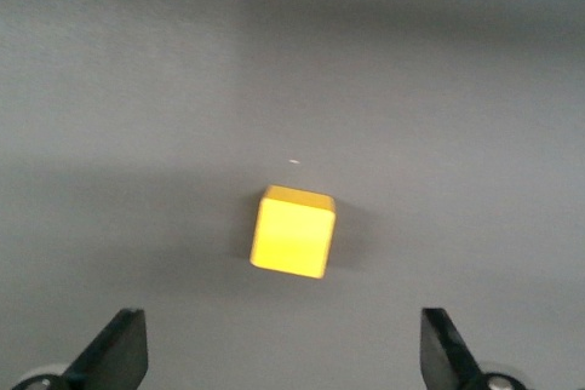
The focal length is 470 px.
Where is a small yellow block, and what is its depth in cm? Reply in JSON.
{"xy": [294, 224], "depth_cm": 32.2}
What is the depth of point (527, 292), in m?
0.38
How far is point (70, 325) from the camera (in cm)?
39.1
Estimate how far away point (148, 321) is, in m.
0.39
